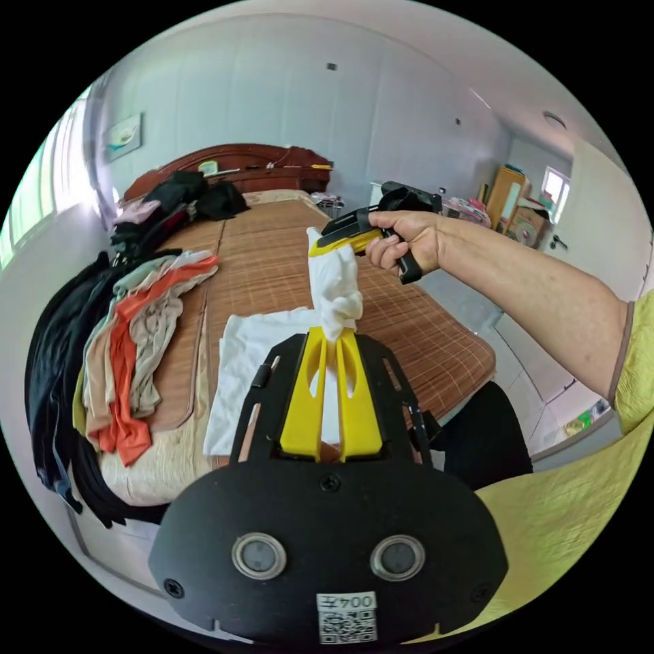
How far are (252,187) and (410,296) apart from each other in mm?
2261

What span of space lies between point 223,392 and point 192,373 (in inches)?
5.76

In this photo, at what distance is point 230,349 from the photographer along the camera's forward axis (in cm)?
46.6

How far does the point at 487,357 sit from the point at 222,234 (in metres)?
1.643

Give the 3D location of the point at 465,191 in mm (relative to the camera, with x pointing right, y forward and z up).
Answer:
(3198, 3084, 3316)

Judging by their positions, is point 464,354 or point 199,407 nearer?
point 199,407

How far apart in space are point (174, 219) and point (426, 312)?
1.987 meters

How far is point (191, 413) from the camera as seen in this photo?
1.186 ft

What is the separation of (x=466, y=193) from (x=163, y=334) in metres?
5.665

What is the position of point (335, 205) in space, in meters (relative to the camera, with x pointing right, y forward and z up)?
(0.078, 2.131, 1.620)

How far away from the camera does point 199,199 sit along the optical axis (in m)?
1.295

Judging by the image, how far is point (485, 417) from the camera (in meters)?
0.442

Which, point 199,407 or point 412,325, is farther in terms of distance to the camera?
point 412,325

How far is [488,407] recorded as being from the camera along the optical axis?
1.499 ft

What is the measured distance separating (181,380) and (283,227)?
122.7 cm

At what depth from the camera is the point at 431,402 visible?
16.47 inches

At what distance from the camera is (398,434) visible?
2.51 inches

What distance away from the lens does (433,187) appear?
2850 mm

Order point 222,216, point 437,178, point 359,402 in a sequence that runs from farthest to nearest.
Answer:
point 437,178 > point 222,216 > point 359,402

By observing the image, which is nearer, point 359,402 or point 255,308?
point 359,402

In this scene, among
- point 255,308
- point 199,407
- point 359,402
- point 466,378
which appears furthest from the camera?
point 255,308

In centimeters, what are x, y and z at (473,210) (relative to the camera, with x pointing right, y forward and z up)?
(301.0, 285.8, 256.0)

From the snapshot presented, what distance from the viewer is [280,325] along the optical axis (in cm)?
56.7
